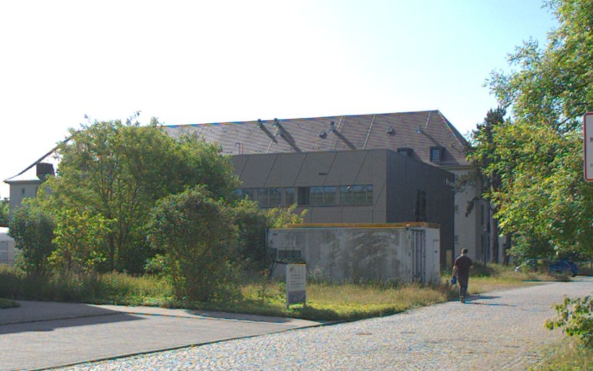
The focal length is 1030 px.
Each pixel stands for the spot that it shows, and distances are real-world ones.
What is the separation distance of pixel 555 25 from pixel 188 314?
11992mm

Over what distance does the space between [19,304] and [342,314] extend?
8180 millimetres

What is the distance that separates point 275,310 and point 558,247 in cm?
1173

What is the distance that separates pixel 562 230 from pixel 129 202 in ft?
103

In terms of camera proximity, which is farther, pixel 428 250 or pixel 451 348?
pixel 428 250

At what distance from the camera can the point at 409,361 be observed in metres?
15.0

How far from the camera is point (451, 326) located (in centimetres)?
2316

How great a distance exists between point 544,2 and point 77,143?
29853 millimetres

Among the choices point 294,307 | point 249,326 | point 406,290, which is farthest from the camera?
point 406,290

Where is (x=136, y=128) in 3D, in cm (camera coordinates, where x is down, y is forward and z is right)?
(-228, 4304, -675)

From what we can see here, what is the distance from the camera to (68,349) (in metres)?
15.9

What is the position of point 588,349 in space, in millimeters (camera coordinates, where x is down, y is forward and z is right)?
(1994, 13231, 3719)

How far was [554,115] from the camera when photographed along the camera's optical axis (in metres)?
16.2

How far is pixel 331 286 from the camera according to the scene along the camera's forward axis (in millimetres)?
38204

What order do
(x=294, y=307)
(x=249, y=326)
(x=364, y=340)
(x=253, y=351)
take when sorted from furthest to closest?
(x=294, y=307)
(x=249, y=326)
(x=364, y=340)
(x=253, y=351)

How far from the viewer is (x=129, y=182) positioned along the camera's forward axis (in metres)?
43.1

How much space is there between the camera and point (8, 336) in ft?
58.0

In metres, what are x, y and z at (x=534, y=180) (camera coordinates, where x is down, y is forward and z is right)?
(-0.06, 14.80, 3.36)

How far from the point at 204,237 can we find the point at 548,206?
14.1 m

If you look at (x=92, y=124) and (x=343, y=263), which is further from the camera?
(x=92, y=124)

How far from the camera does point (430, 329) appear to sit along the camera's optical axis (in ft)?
73.1

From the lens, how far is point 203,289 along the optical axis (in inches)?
1117
